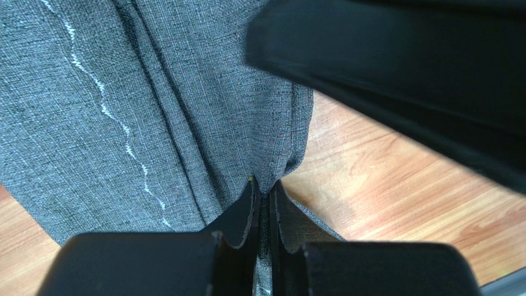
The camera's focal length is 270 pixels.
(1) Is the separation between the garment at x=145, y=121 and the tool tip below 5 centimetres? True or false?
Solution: false
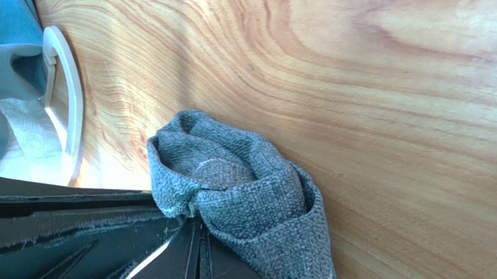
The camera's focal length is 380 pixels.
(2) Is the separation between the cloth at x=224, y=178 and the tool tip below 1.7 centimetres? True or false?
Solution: false
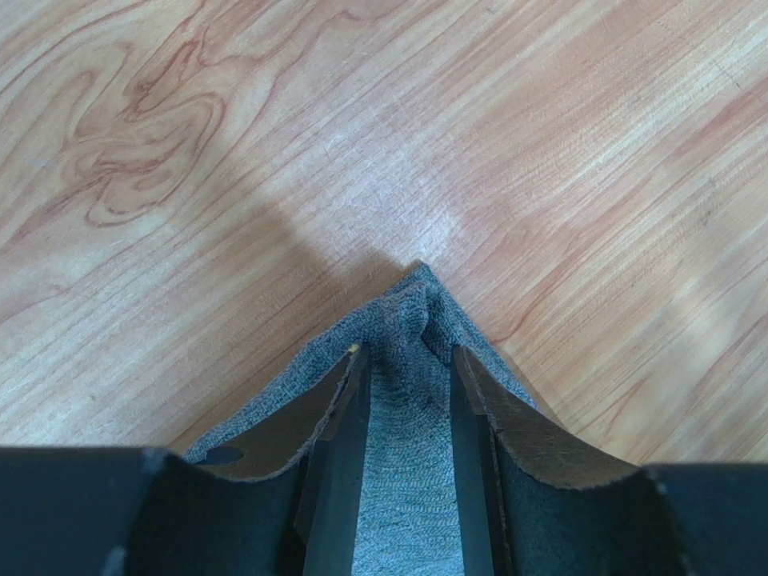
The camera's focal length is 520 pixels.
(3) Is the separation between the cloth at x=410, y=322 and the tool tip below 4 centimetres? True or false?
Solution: true
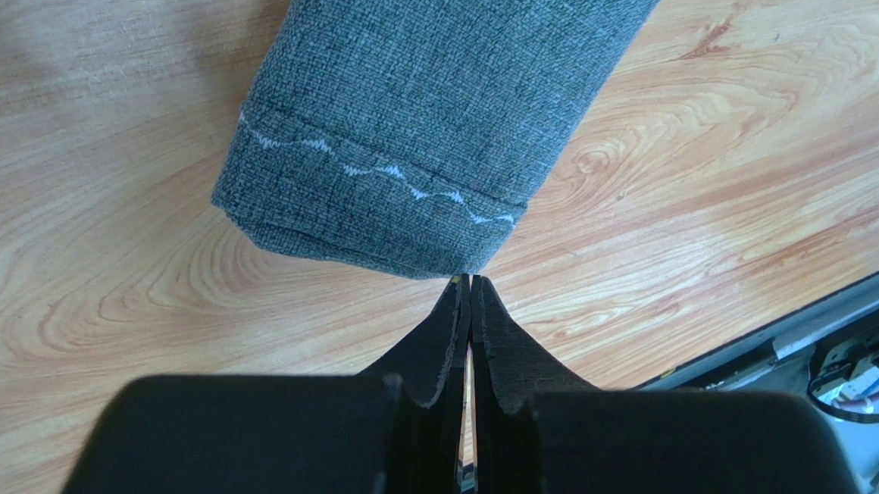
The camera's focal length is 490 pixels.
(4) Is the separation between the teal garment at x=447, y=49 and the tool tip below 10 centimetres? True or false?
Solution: true
